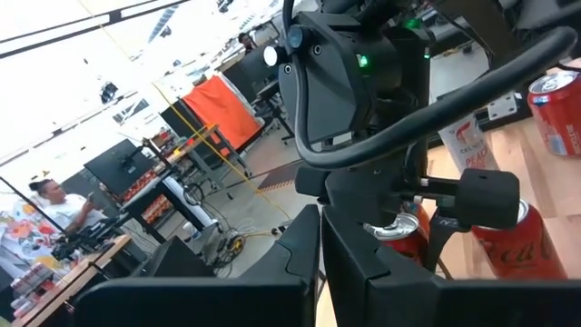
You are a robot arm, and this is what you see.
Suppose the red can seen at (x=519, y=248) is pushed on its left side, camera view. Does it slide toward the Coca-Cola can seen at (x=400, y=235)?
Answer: no
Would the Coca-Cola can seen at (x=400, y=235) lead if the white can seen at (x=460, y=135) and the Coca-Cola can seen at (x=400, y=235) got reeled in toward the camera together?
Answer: yes
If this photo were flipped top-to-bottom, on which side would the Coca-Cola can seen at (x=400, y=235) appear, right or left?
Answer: right
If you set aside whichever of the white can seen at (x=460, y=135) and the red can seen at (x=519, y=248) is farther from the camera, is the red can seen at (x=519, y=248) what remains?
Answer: yes
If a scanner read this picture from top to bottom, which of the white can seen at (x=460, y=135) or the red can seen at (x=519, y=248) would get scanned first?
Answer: the white can
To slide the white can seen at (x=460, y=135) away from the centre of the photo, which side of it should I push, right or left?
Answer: left
